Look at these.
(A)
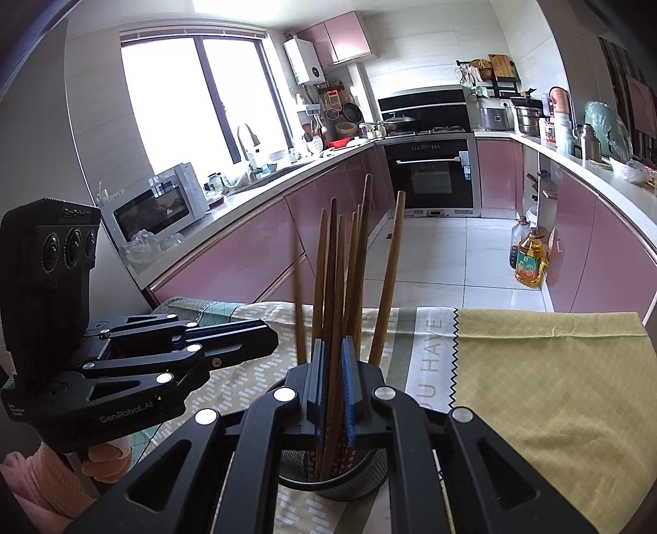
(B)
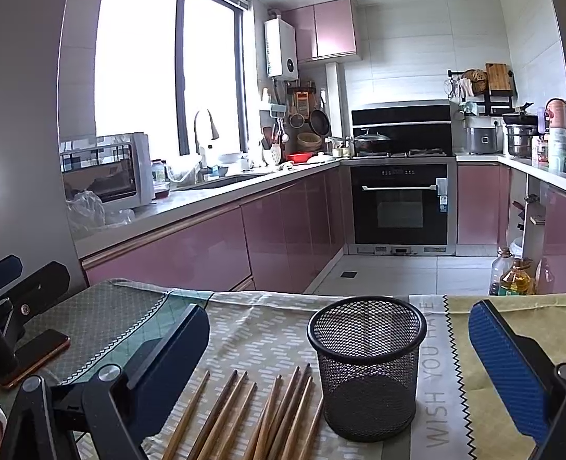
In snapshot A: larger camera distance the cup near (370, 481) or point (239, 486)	the cup near (370, 481)
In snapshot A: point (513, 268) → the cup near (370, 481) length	65.1 inches
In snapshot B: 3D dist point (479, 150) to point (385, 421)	96.0 inches
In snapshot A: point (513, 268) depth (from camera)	51.4 inches
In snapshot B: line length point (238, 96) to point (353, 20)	47.6 inches
